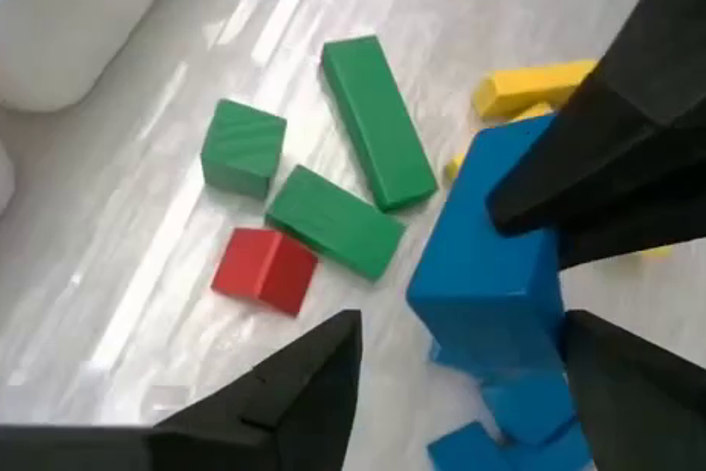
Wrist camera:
**If the green cube located at <246, 132> were picked up and set down at the blue cube located at <552, 464>, which way would it have moved across the image: left or right? Answer in JSON.**
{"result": "right"}

**Is the green cube located at <246, 132> small enough across to fit between gripper fingers set to 7 centimetres? Answer in JSON.**
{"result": true}

**On the screen, which way vertically is the blue cube located at <552, 464> from the green cube located at <246, 132>? Up or down? Answer in JSON.**
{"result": "down"}

